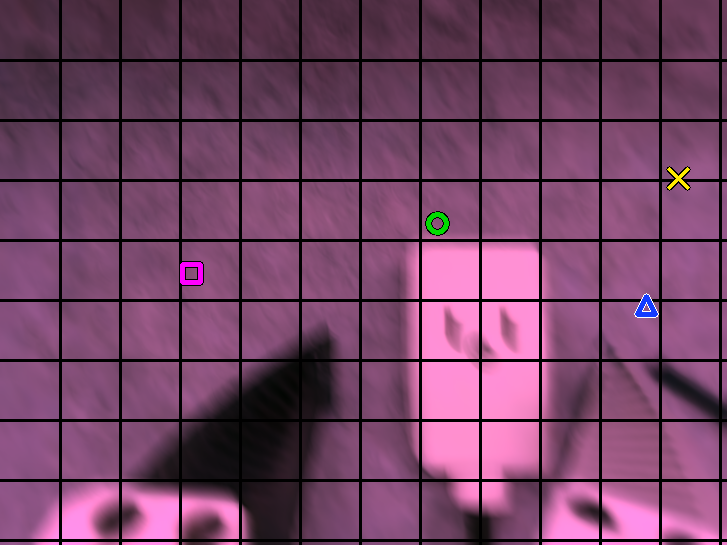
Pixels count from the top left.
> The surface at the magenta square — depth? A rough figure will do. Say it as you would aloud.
one hundred thirty-one millimetres
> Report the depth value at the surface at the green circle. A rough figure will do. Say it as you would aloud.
one hundred thirty-two millimetres
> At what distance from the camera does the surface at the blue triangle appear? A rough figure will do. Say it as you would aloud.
one hundred twenty-seven millimetres
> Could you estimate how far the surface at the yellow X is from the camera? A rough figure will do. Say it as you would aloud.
one hundred thirty-three millimetres
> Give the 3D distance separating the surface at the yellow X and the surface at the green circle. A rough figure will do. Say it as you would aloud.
sixty-three millimetres
